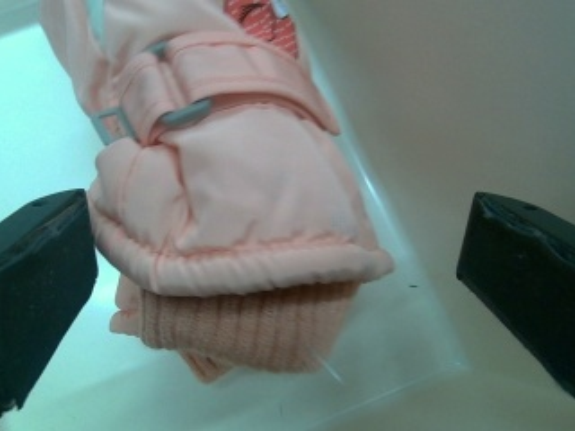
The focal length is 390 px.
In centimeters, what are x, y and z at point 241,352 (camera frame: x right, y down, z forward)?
(-1.2, 3.5, 9.8)

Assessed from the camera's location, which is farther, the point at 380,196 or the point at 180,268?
the point at 380,196

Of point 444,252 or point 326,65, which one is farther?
point 326,65

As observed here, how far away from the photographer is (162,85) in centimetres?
8.4

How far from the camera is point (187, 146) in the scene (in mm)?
79

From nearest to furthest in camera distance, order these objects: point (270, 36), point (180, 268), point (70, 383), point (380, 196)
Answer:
point (180, 268)
point (270, 36)
point (70, 383)
point (380, 196)

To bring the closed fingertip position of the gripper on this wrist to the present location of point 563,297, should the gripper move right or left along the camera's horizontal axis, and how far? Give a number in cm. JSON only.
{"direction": "right", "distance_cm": 4.9}

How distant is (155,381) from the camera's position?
0.170 metres

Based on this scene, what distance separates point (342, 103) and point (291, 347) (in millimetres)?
151

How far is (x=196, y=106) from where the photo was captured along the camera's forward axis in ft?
0.266

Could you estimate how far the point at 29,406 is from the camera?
0.163m

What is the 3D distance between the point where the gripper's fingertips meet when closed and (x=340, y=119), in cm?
11.9

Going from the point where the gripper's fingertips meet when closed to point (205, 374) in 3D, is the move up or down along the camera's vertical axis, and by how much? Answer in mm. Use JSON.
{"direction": "down", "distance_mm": 54}

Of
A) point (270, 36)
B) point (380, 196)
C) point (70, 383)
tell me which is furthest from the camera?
point (380, 196)

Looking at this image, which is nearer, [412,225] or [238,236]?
[238,236]

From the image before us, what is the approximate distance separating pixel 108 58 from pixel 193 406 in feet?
0.474

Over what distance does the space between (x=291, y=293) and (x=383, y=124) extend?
0.443 feet

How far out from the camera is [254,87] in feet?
0.279

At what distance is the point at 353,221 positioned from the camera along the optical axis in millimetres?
94

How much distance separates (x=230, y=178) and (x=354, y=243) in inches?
1.34

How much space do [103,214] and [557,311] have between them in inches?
3.68

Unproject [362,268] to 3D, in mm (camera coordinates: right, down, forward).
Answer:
(17, 13, 94)

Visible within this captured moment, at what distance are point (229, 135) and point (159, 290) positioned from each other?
0.113ft

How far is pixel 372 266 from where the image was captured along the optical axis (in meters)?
0.090

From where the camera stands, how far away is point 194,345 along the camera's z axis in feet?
0.303

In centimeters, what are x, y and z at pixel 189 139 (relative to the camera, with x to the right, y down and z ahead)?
(-2.1, -1.6, 8.0)

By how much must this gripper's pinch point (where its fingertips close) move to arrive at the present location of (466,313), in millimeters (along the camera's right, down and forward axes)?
(80, 42, 69)
